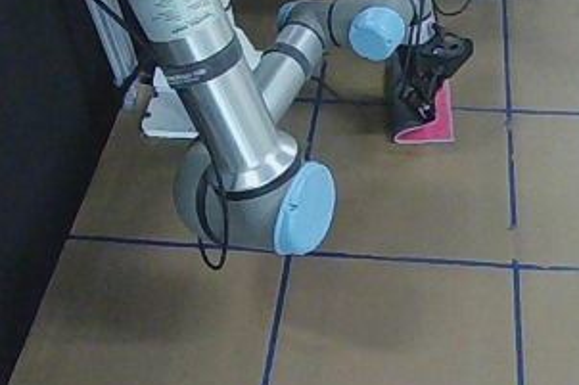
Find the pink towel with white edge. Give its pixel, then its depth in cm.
(441, 129), 141.1 cm
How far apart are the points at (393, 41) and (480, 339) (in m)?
0.488
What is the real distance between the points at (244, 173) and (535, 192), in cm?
68.6
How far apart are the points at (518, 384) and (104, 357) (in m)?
0.660
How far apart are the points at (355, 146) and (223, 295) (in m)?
0.418
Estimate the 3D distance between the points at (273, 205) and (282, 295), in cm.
37.9
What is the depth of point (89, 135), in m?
1.539
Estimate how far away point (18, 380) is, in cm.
111.1
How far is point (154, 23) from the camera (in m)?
0.693
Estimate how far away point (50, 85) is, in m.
1.353
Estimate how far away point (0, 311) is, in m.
1.246
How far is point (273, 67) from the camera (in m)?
1.062
